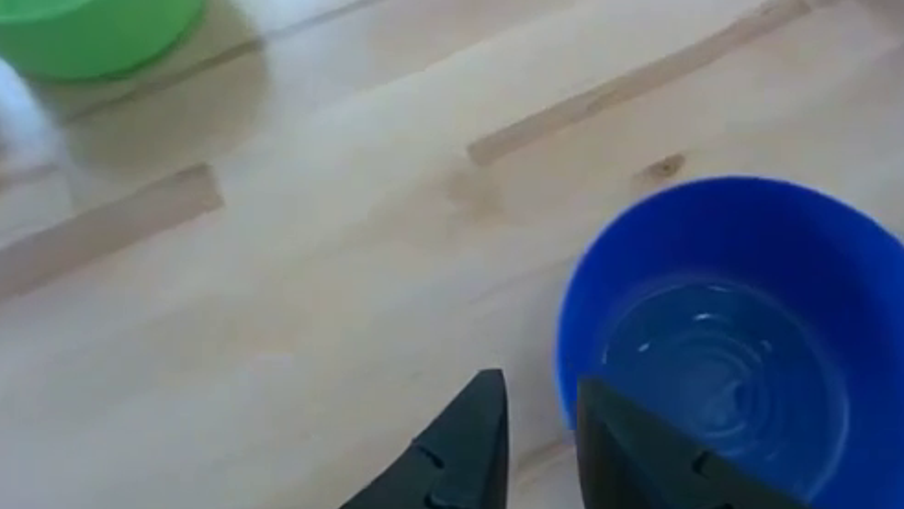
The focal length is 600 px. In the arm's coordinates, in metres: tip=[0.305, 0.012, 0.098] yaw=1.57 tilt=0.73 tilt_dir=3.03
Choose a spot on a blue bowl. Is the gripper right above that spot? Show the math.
Blue bowl: at (765, 353)
Going straight down, the gripper lands at: (495, 457)
Error right in the picture: about 0.096 m
Error up in the picture: about 0.036 m
Picture right, in the arm's axes = (cos(yaw), sin(yaw)) = (cos(1.57), sin(1.57)) = (0.001, 1.000)
Picture up, in the arm's axes = (-sin(yaw), cos(yaw)) = (-1.000, 0.001)
Move = error right * picture right + error up * picture up = 0.096 * (0.001, 1.000) + 0.036 * (-1.000, 0.001) = (-0.036, 0.096) m
Target = tip + move = (0.305, 0.012) + (-0.036, 0.096) = (0.269, 0.108) m
Distance to move = sqrt((-0.036)^2 + 0.096^2) = 0.103 m
Lined up (within 0.02 m)? 0.103 >= 0.02, so no
